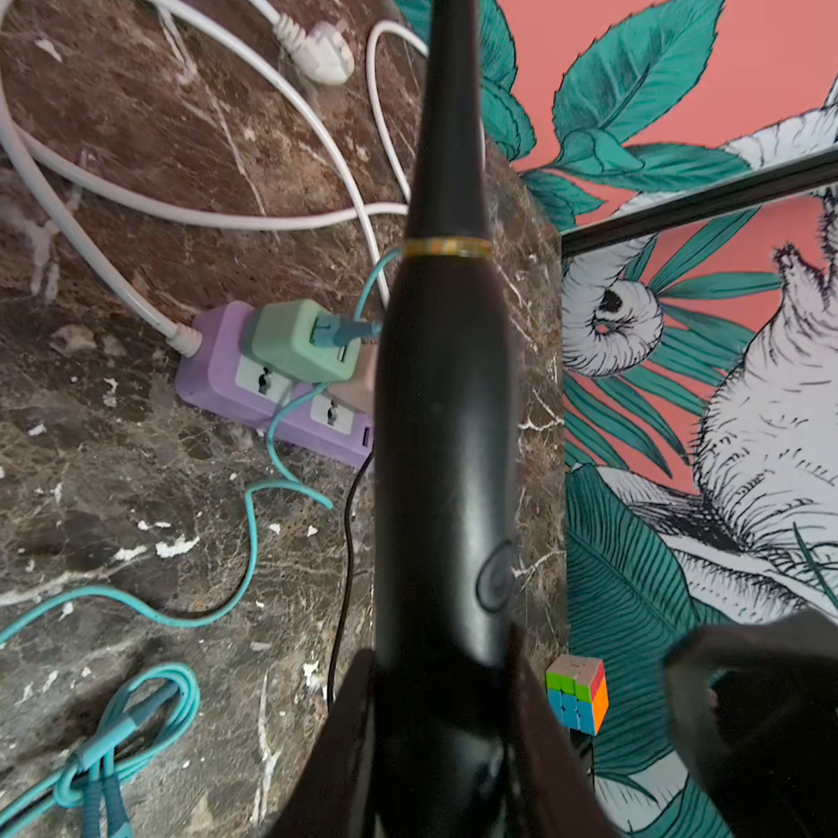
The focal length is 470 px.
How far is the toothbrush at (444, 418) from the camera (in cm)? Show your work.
True size: about 2.1 cm
Opposite edges: (374, 417), (514, 420)
Apparent size = sqrt((514 - 374)^2 + (420 - 417)^2) = 140 px
Distance from the camera = focal length * true size / apparent size = 470 * 2.1 / 140 = 7.0 cm
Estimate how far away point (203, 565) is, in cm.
24.6
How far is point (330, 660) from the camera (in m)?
0.31
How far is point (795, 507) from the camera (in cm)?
60.1
